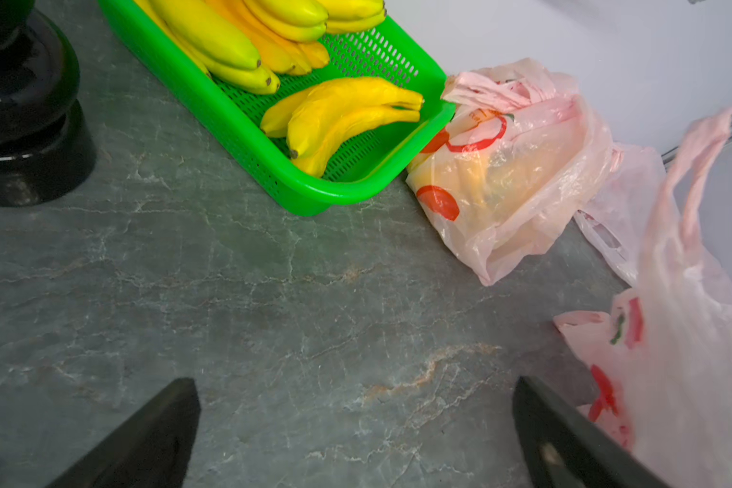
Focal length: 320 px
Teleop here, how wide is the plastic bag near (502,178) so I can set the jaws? 20.6 centimetres
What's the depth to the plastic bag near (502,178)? 34.6 centimetres
